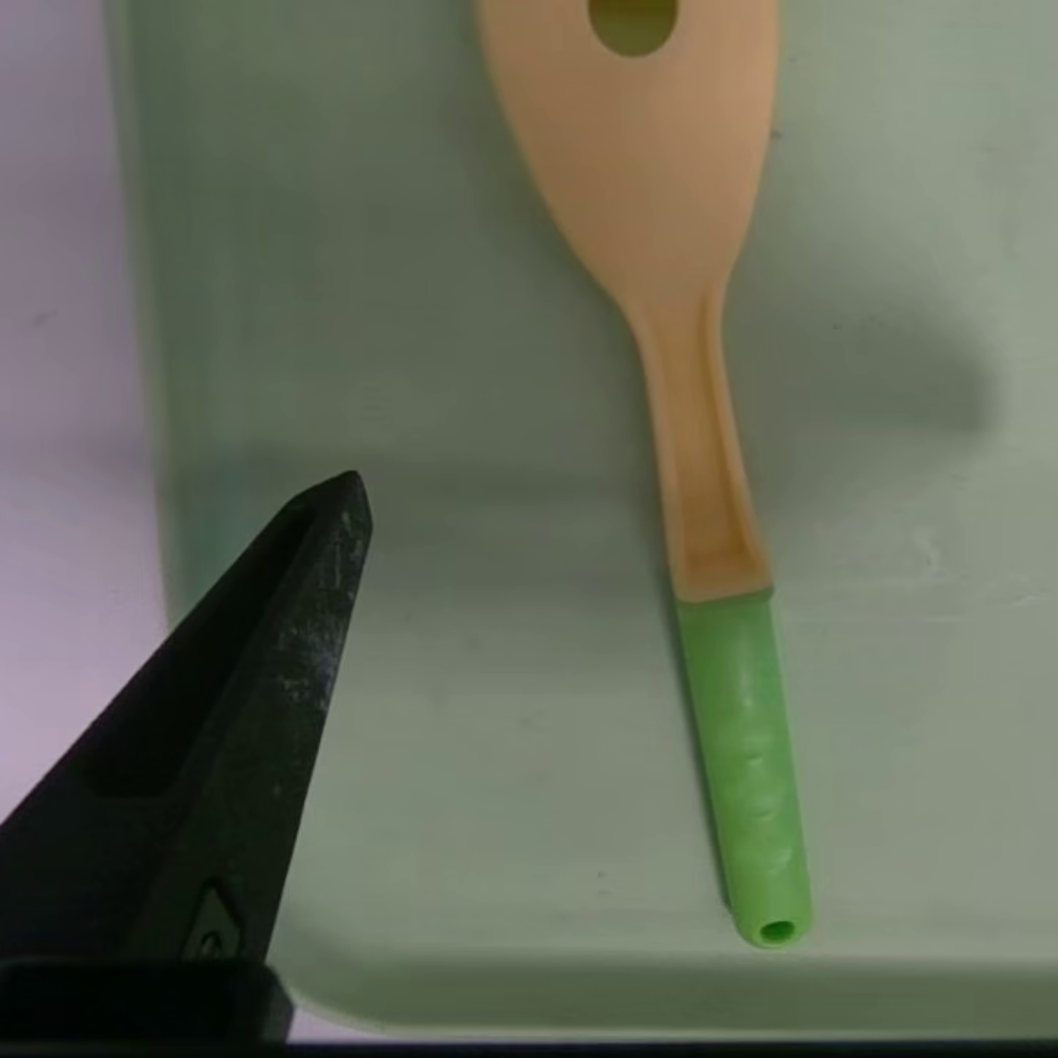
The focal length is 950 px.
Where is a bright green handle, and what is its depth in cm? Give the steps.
Location: (726, 626)
Endpoints: (706, 778), (793, 766)
Apparent size = √((793 - 706)² + (778 - 766)²) = 88 px
Real size ≈ 1.4 cm
Distance from the camera = focal length × real size / apparent size = 950 × 1.4 / 88 = 15.1 cm
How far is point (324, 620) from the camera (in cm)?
10.6
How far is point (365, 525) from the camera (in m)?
0.126
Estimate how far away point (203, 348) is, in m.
0.135
